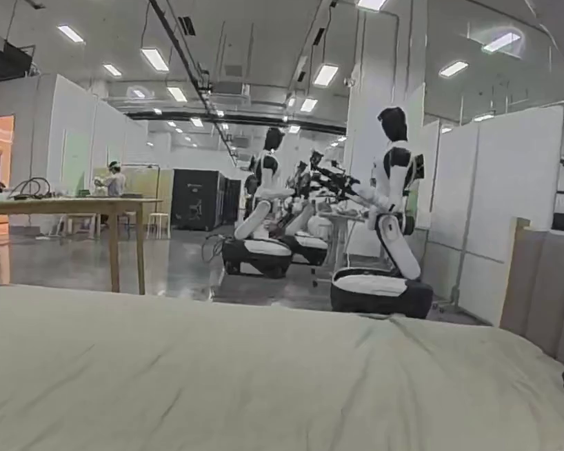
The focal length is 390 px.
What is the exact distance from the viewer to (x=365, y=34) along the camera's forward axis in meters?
6.04

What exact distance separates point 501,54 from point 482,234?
247.51 inches

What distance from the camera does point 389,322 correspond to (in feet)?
3.66

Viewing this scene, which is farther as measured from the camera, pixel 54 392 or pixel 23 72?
pixel 23 72

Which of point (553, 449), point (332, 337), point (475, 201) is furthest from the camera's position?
point (475, 201)

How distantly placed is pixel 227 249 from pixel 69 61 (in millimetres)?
7457

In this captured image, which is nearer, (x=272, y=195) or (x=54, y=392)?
(x=54, y=392)

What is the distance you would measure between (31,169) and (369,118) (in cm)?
598.1

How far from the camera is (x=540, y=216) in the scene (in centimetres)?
245.3

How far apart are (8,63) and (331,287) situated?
712.3 cm

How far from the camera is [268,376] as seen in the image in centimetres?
64.1

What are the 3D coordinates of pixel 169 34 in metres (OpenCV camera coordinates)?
(-1.892, -3.431, 6.332)

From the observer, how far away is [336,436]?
18.11 inches

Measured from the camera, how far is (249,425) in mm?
469

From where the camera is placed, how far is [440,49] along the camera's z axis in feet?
24.29

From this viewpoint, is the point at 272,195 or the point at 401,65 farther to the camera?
the point at 401,65

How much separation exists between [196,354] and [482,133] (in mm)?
3402

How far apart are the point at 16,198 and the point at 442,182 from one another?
3.79 m

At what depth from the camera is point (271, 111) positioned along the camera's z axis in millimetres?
9441

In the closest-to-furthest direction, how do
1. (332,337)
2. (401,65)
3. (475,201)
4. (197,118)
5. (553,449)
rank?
(553,449) → (332,337) → (475,201) → (401,65) → (197,118)

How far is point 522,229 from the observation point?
1.11 m

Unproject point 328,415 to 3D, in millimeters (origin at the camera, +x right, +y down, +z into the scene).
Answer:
(69, 272, 515)

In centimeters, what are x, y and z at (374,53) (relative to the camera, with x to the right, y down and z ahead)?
(145.6, -287.7, 604.8)
